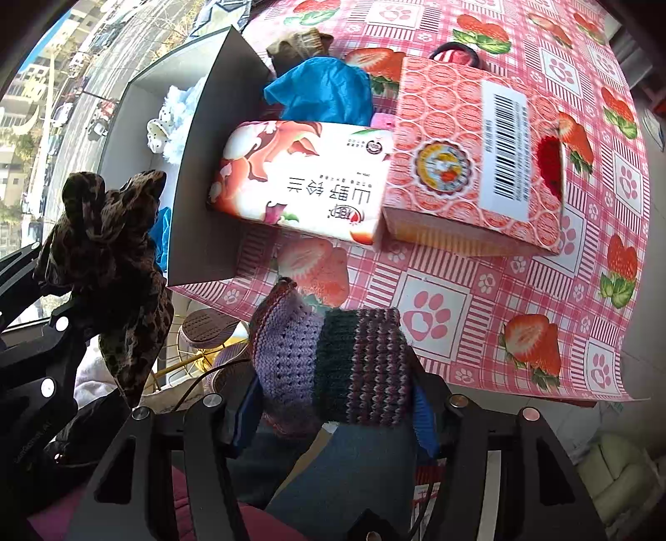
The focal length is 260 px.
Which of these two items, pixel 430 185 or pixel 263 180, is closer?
pixel 430 185

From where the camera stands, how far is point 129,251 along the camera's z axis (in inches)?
2.95

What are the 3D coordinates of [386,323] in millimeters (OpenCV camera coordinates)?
(20, 15, 99)

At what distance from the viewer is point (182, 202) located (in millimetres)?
176

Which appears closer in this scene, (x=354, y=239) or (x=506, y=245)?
(x=506, y=245)

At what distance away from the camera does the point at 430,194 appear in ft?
0.269

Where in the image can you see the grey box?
[208, 167]

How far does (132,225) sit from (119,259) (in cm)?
1.5

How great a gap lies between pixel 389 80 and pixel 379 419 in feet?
0.992

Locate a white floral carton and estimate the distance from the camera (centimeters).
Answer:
[304, 179], 17.7 centimeters

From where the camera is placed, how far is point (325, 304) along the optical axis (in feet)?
0.808

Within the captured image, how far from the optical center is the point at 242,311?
0.249 meters

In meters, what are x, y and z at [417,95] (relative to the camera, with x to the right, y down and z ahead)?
(0.033, -0.076, 0.079)

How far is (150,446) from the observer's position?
0.048 m

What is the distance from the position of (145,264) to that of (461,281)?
238 millimetres

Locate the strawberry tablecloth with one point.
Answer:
(583, 291)

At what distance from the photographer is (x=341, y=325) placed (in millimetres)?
98

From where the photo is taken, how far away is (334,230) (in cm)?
17.9

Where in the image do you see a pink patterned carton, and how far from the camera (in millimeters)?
[479,154], 75 millimeters

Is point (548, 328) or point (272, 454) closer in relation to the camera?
point (548, 328)

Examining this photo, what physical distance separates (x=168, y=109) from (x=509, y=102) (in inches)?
14.95
